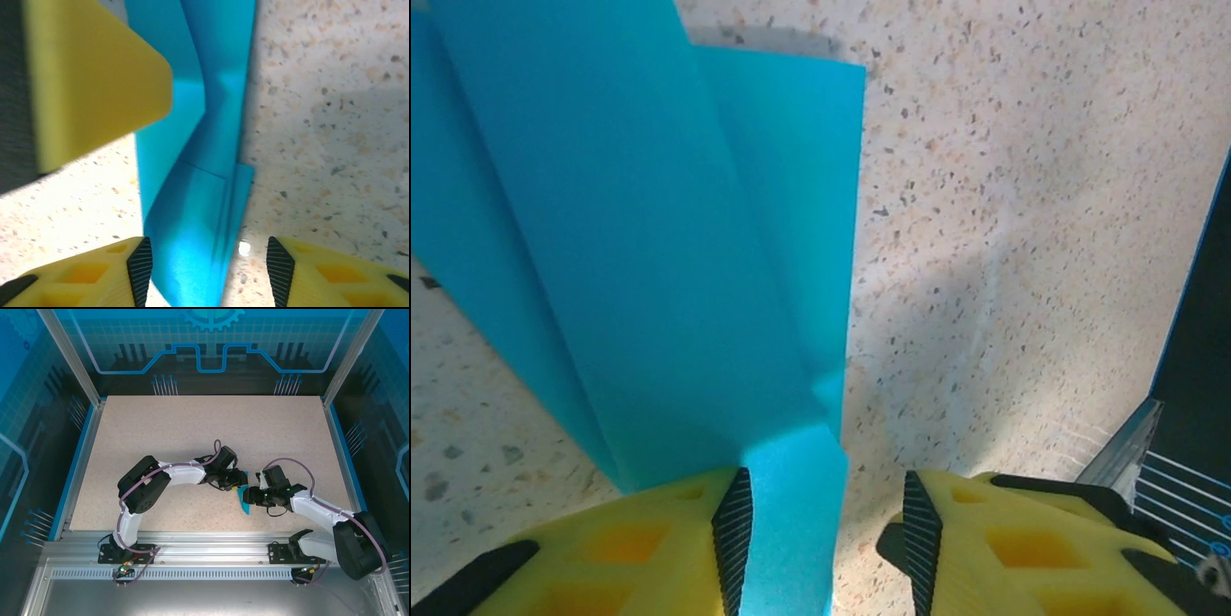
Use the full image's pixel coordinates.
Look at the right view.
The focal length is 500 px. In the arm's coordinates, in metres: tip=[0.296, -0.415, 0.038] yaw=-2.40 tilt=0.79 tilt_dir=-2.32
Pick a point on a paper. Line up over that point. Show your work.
Paper: at (667, 256)
Spot straight below the gripper: (779, 454)
Gap right in the picture ~ -0.016 m
Gap up in the picture ~ 0.045 m
Picture right, in the arm's axes = (cos(yaw), sin(yaw)) = (cos(-2.40), sin(-2.40)) = (-0.737, -0.675)
Picture up, in the arm's axes = (-sin(yaw), cos(yaw)) = (0.675, -0.737)
Move = gap right * picture right + gap up * picture up = -0.016 * (-0.737, -0.675) + 0.045 * (0.675, -0.737) = (0.042, -0.022) m
Target = tip + move = (0.296, -0.415) + (0.042, -0.022) = (0.338, -0.437) m
Distance to move = sqrt(0.042**2 + (-0.022)**2) = 0.047 m
Lined up before moving (within 0.02 m)? 0.047 >= 0.02, so no
